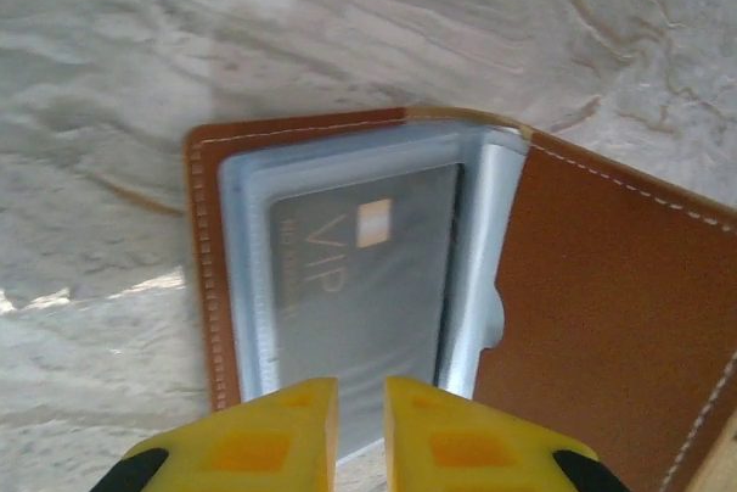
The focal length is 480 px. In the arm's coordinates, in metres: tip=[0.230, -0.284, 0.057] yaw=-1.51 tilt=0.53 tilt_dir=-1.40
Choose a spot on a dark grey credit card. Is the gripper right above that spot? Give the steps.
Dark grey credit card: at (360, 250)
Where the gripper would land: (304, 334)
Error right in the picture: about 0.014 m
Error up in the picture: about 0.019 m
Picture right, in the arm's axes = (cos(yaw), sin(yaw)) = (cos(-1.51), sin(-1.51)) = (0.061, -0.998)
Picture up, in the arm's axes = (-sin(yaw), cos(yaw)) = (0.998, 0.061)
Move = error right * picture right + error up * picture up = 0.014 * (0.061, -0.998) + 0.019 * (0.998, 0.061) = (0.020, -0.013) m
Target = tip + move = (0.230, -0.284) + (0.020, -0.013) = (0.250, -0.297) m
Distance to move = sqrt(0.020^2 + (-0.013)^2) = 0.024 m
Lined up (within 0.02 m)? 0.024 >= 0.02, so no
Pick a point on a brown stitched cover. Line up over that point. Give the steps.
Brown stitched cover: at (613, 356)
Where the gripper would land: (304, 334)
Error right in the picture: about 0.050 m
Error up in the picture: about 0.004 m
Picture right, in the arm's axes = (cos(yaw), sin(yaw)) = (cos(-1.51), sin(-1.51)) = (0.061, -0.998)
Picture up, in the arm's axes = (-sin(yaw), cos(yaw)) = (0.998, 0.061)
Move = error right * picture right + error up * picture up = 0.050 * (0.061, -0.998) + 0.004 * (0.998, 0.061) = (0.007, -0.050) m
Target = tip + move = (0.230, -0.284) + (0.007, -0.050) = (0.237, -0.334) m
Distance to move = sqrt(0.007^2 + (-0.050)^2) = 0.050 m
Lined up already (within 0.02 m)? 0.050 >= 0.02, so no
